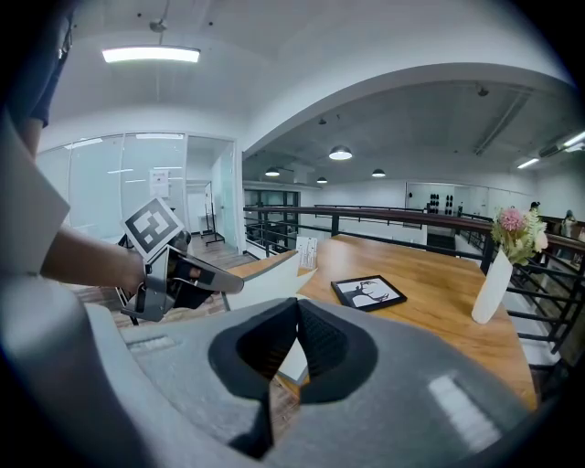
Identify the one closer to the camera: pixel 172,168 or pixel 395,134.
pixel 172,168
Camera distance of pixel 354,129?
roughly 3.18 m
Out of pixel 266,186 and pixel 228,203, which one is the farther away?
pixel 266,186
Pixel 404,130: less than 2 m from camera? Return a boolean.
false
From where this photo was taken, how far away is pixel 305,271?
roughly 0.55 m
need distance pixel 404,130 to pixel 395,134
roughly 0.33 m
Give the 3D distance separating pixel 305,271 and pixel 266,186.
roughly 5.48 m
